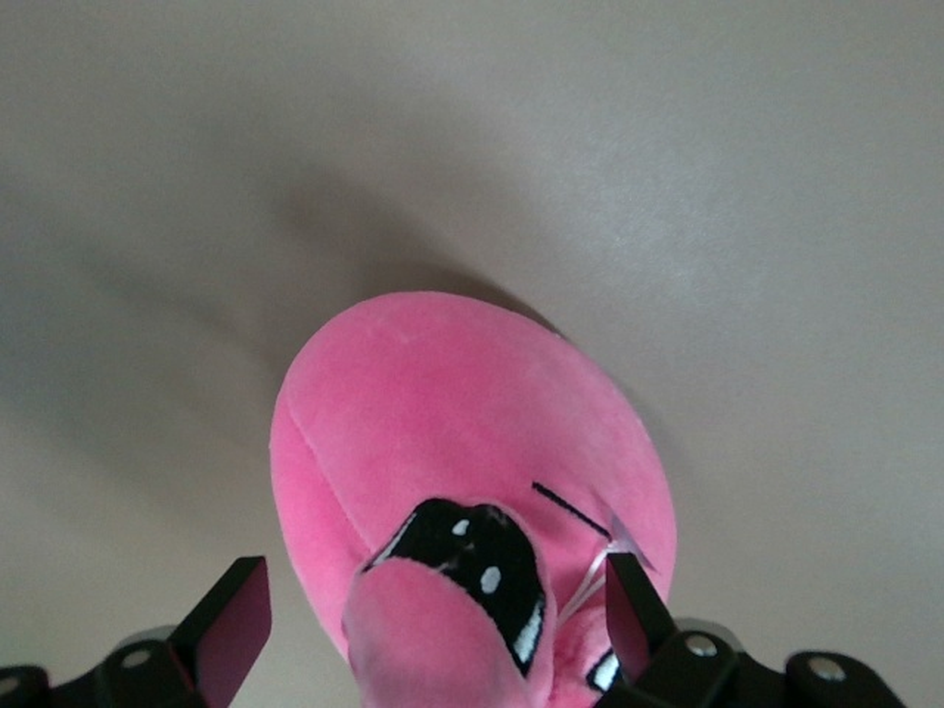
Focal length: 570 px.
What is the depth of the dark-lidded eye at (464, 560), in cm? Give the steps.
Real span ≈ 3.9 cm
Edge pixels: (406, 523), (543, 612)
Apparent span = √((543 - 406)² + (612 - 523)²) = 163 px
Depth = focal length × real span / apparent span = 570 × 3.9 / 163 = 13.6 cm
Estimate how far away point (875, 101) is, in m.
0.24
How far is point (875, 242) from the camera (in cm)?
26.1
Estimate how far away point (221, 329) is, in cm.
29.2
